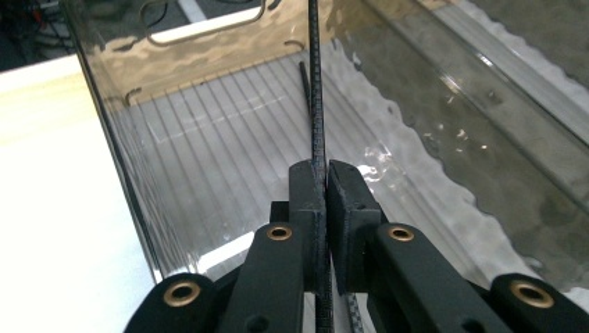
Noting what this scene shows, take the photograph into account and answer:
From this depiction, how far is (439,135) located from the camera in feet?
0.551

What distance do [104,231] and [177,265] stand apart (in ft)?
0.162

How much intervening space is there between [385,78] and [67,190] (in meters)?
0.208

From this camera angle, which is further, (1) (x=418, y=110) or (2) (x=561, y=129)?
(1) (x=418, y=110)

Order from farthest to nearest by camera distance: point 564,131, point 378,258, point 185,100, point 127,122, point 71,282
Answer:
point 185,100, point 127,122, point 71,282, point 564,131, point 378,258

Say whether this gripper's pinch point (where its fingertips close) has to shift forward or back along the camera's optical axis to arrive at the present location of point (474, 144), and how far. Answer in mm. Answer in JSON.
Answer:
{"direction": "forward", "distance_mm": 37}

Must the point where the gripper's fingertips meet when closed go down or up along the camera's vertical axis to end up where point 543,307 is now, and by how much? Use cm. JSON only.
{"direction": "down", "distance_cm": 1.7}

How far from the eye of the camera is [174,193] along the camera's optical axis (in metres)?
0.188

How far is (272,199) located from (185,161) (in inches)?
2.51

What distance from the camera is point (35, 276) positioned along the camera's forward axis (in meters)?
0.160

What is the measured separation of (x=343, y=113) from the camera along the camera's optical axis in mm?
228

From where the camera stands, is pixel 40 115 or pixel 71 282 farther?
pixel 40 115

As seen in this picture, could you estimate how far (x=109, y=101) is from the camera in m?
0.169

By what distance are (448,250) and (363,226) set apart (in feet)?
0.447

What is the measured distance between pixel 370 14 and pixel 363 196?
13.9 cm

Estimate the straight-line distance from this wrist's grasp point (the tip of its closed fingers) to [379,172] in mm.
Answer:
104

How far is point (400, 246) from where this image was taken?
0.067 m

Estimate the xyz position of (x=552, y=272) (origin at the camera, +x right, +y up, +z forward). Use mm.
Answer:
(122, -50, 141)

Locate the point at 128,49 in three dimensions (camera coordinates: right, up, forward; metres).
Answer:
(-0.114, 0.081, 0.205)

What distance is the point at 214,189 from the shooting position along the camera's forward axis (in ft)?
0.627

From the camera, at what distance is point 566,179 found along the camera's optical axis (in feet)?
0.482

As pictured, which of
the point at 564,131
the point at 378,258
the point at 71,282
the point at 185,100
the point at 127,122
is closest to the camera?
the point at 378,258

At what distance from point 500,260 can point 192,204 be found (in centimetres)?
18.0

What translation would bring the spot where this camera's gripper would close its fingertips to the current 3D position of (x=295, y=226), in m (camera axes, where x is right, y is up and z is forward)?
(-0.009, -0.007, -0.040)

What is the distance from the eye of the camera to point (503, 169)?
142 millimetres

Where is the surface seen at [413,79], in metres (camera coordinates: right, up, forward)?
(0.066, 0.049, 0.169)

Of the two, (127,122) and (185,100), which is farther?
(185,100)
